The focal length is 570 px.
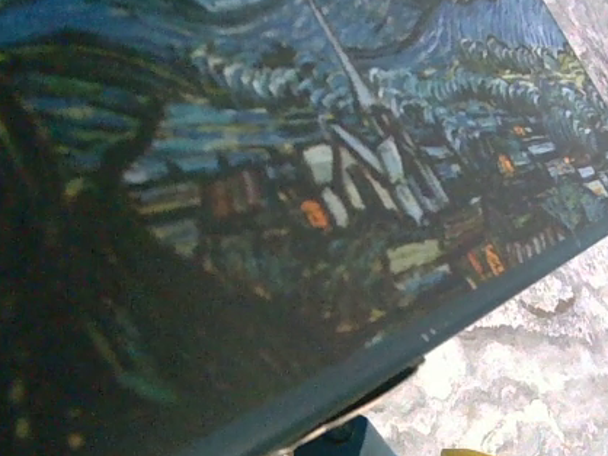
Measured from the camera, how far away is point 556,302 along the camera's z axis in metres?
0.211

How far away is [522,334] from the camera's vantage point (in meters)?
0.189

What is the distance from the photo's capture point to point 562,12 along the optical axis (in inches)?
15.27

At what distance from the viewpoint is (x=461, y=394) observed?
15.8 cm

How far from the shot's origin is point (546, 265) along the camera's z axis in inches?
2.67

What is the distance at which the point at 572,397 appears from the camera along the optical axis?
0.189m

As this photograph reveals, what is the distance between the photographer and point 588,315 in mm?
221

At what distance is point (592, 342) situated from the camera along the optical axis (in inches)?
8.39

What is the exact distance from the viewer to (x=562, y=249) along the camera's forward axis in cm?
7.1
